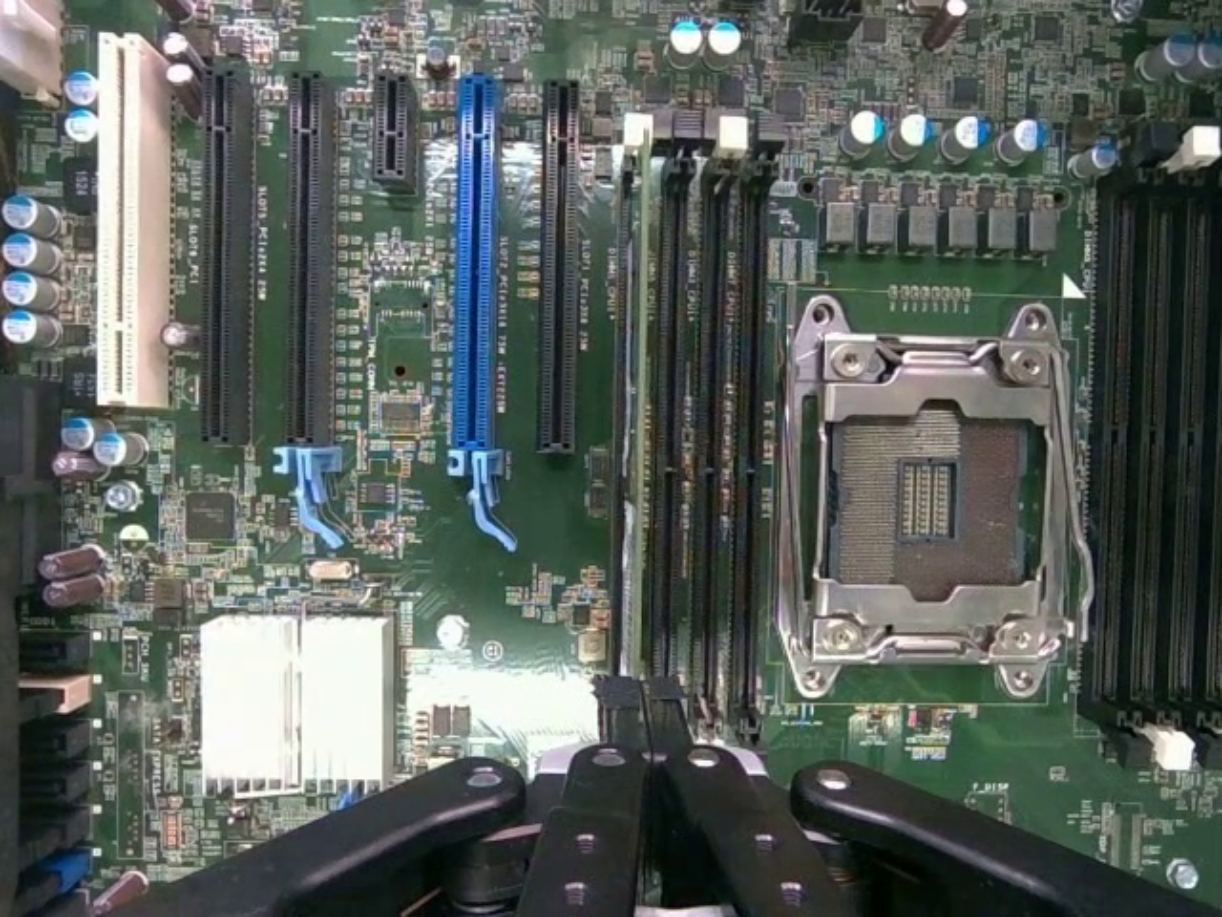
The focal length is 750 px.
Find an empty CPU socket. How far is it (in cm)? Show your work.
Pixel: (928, 493)
Opposite edges: (933, 337), (933, 660)
Size in the image = 660 - 337 = 323 px
Physical size ≈ 8.2 cm
Distance from the camera = focal length · physical size / size in the image = 750 · 8.2 / 323 = 19.0 cm
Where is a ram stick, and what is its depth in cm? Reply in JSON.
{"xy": [638, 404], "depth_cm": 16.1}
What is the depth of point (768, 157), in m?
0.177
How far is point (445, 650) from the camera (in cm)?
19.1
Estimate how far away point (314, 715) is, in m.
0.182
